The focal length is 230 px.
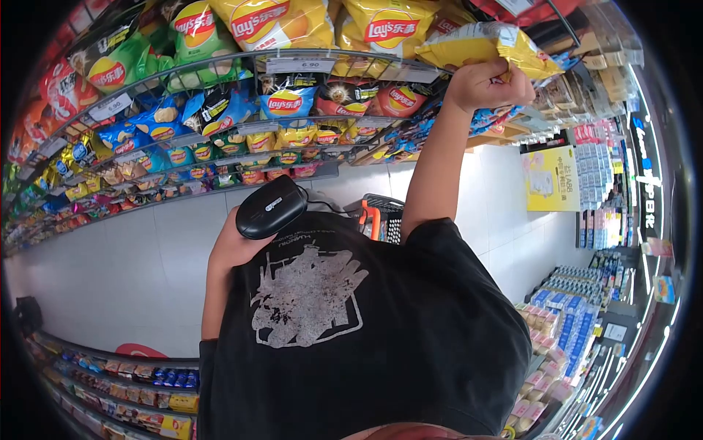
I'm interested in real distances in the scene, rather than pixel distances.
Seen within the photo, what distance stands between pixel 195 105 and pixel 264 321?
42.1cm

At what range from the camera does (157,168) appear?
22.71 inches

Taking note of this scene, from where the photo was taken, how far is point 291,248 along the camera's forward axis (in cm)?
37.0

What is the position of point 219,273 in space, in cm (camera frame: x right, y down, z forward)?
(-20.4, 8.9, 31.9)

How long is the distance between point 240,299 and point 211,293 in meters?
0.07

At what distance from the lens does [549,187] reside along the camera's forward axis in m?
2.19

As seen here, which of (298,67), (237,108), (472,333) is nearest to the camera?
(472,333)

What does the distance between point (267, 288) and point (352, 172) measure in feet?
4.38

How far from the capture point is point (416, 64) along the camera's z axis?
1.032 feet

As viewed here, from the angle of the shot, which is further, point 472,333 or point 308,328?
point 308,328

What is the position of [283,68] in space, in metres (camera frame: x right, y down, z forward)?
(-0.091, -0.224, 0.274)

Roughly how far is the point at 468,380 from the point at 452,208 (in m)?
0.30

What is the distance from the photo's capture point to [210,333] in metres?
0.33

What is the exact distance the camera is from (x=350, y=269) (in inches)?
12.43

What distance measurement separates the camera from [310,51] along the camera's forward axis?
0.25m

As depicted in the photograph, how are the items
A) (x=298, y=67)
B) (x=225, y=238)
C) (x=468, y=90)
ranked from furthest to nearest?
1. (x=225, y=238)
2. (x=298, y=67)
3. (x=468, y=90)

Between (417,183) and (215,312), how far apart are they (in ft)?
1.40

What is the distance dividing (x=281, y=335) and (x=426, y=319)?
0.16m

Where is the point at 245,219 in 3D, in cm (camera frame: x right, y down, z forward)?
(-13.2, 0.1, 28.2)

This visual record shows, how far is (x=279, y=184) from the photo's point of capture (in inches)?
11.65

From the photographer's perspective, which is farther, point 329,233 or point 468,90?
point 329,233

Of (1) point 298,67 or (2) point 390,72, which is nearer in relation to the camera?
(1) point 298,67

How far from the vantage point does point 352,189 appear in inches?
60.35
